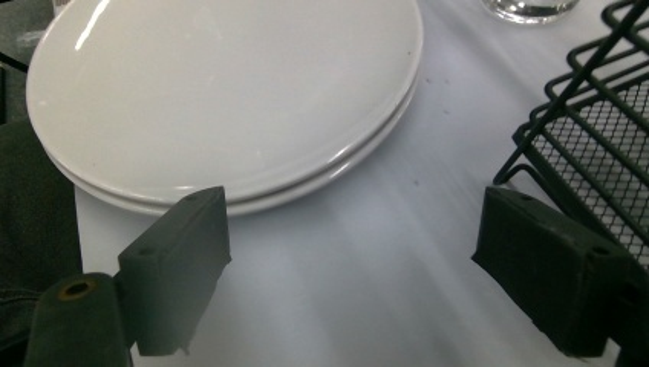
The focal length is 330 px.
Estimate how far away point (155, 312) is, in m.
0.06
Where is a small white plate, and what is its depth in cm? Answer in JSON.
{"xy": [196, 95], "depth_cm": 17.6}
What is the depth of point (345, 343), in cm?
12.2
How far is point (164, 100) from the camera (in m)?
0.17
